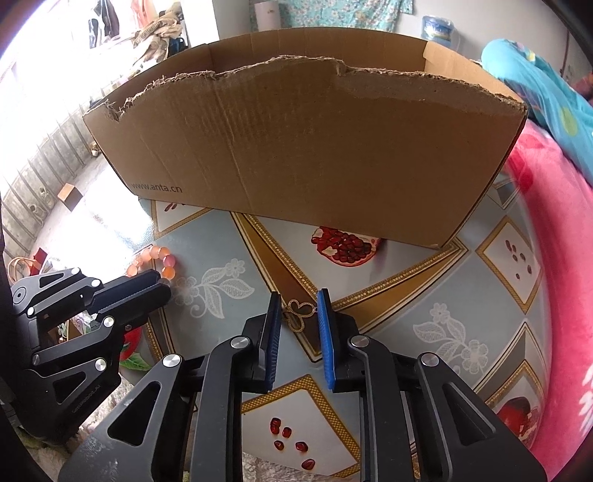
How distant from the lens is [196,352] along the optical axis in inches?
4.46

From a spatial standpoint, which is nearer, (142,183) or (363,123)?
(363,123)

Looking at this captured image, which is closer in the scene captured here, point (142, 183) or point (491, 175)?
point (491, 175)

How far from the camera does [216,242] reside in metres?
0.155

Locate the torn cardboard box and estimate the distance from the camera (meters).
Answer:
[307, 148], 0.101 meters

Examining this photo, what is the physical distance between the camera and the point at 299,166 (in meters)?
0.112

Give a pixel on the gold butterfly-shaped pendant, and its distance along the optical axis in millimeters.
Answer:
(297, 313), 125 millimeters

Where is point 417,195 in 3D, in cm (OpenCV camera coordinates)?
(5.9, -2.5, 10.5)

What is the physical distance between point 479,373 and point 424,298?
0.213 ft

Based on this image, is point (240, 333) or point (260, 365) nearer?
point (260, 365)

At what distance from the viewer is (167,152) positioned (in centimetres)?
12.4

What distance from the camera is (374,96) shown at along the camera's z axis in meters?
0.070

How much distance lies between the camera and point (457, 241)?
0.141m

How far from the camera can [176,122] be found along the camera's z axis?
99mm

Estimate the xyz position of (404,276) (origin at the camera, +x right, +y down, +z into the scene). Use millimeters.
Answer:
(64, 21, 131)

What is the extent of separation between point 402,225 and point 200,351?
0.468ft

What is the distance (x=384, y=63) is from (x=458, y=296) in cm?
26.0

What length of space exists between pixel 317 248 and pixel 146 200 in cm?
18.0

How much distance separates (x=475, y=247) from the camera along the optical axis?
0.136 meters
